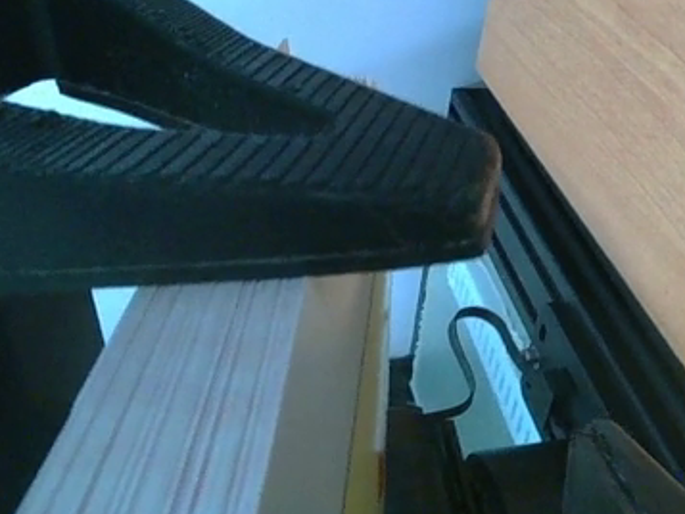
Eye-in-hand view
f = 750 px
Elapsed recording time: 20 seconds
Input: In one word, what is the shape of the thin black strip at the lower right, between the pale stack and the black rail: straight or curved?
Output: Curved
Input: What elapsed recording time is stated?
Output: The stated elapsed recording time is 20 seconds.
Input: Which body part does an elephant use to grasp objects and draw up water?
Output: An elephant uses its trunk to grasp objects and draw up water.
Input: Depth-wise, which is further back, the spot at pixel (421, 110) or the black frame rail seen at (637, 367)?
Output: black frame rail seen at (637, 367)
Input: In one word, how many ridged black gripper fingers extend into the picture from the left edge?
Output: One
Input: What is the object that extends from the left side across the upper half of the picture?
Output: It is a black gripper finger with a ridged surface.
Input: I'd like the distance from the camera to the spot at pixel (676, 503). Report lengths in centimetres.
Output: 6.7
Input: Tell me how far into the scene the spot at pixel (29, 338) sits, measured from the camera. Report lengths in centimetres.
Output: 12.1
